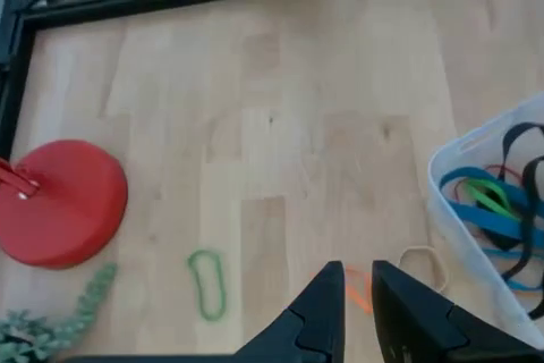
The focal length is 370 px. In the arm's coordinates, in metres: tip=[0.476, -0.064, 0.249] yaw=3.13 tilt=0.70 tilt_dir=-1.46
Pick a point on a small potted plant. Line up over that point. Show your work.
Small potted plant: at (9, 347)
Going straight down, the gripper lands at: (361, 318)
Offset right in the image: about -0.310 m
Offset up in the image: about -0.027 m
Image right, in the arm's axes = (cos(yaw), sin(yaw)) = (cos(3.13), sin(3.13)) = (-1.000, 0.012)
Image up, in the arm's axes = (-sin(yaw), cos(yaw)) = (-0.012, -1.000)
Move = offset right * image right + offset up * image up = -0.310 * (-1.000, 0.012) + (-0.027) * (-0.012, -1.000) = (0.310, 0.023) m
New position = tip + move = (0.476, -0.064) + (0.310, 0.023) = (0.786, -0.041) m
Distance to move = sqrt(0.310^2 + 0.023^2) = 0.311 m
Lined up already (within 0.02 m)? 0.311 >= 0.02, so no
